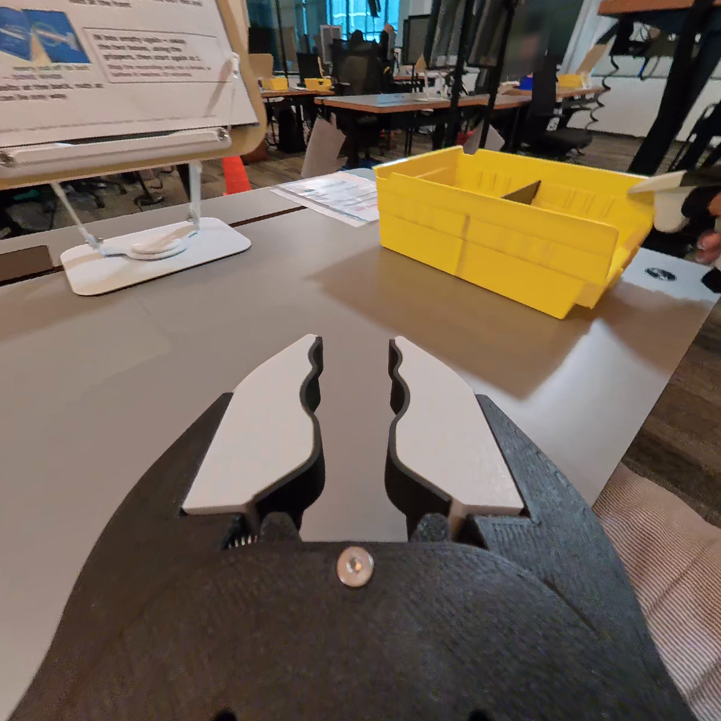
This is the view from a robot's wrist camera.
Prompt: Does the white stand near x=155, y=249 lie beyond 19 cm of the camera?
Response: yes

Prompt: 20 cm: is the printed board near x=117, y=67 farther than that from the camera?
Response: yes

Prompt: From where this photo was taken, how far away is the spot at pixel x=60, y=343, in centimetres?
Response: 30.0

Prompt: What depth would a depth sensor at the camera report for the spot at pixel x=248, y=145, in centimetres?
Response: 38.1

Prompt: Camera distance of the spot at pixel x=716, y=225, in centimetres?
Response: 32.9

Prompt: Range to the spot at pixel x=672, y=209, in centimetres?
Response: 34.1

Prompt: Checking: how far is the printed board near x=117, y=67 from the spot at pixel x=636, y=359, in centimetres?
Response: 57.0

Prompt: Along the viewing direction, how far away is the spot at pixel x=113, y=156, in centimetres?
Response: 29.5

